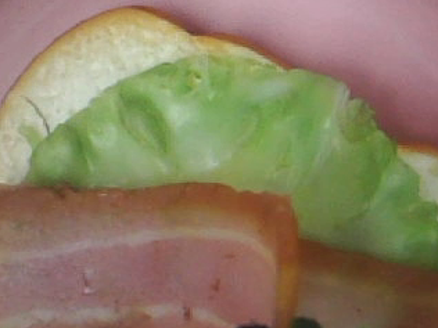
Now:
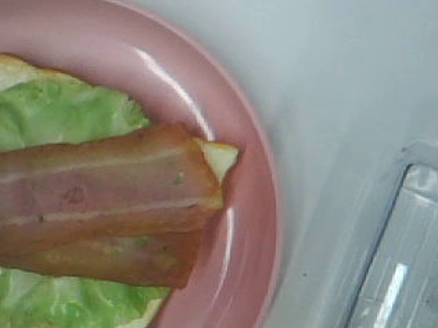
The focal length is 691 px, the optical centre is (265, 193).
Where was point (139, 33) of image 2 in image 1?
out of view
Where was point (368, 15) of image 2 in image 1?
out of view
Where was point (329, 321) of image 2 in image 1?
out of view
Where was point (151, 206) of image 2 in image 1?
[382, 291]
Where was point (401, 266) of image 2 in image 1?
out of view
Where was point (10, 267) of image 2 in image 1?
out of view
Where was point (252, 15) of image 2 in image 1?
out of view
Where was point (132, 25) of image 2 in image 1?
out of view
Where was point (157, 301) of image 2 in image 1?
out of view
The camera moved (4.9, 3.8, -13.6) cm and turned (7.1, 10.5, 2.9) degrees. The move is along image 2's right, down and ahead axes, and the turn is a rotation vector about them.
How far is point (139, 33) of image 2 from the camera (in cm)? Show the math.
Match in image 1: out of view, so can't triangulate
Estimated depth: about 31.4 cm
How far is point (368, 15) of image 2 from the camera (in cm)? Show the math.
Match in image 1: out of view, so can't triangulate
Estimated depth: about 35.3 cm
